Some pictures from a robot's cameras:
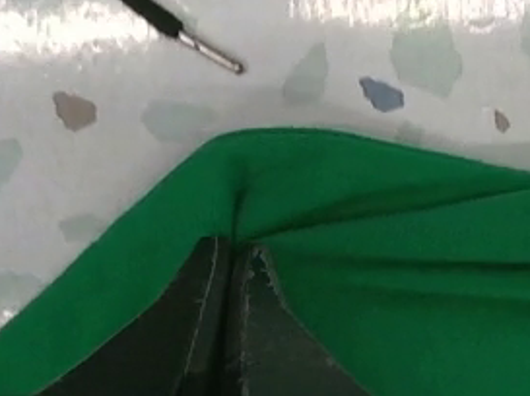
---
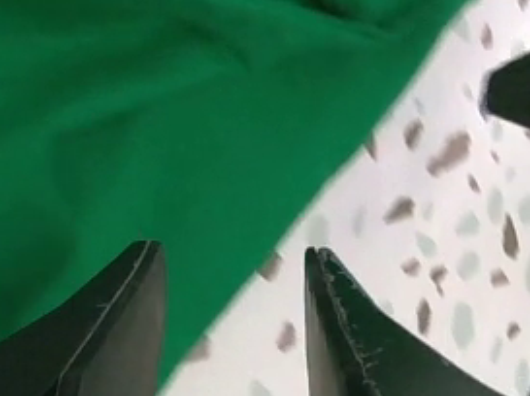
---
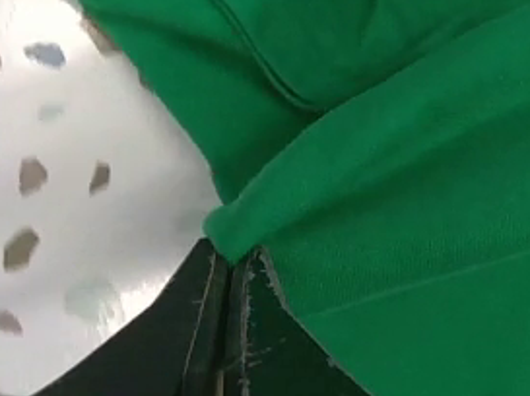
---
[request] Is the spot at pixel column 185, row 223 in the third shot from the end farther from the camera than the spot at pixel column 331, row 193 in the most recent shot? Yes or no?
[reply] Yes
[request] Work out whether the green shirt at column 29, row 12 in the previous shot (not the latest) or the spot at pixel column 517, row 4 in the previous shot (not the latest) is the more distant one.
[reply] The spot at pixel column 517, row 4 in the previous shot (not the latest)
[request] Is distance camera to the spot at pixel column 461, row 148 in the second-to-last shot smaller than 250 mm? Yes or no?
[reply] No
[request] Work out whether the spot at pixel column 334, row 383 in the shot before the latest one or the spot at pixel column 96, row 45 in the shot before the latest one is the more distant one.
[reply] The spot at pixel column 96, row 45 in the shot before the latest one
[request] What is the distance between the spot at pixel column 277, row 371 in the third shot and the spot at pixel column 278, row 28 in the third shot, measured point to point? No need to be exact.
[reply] ~165 mm
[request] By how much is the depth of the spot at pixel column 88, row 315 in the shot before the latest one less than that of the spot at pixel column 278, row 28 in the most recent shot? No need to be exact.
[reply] 131 mm
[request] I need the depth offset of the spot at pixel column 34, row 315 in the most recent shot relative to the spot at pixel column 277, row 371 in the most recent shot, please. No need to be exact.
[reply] ~152 mm
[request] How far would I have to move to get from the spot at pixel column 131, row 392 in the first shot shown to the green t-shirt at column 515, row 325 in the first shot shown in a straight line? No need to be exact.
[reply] ~118 mm
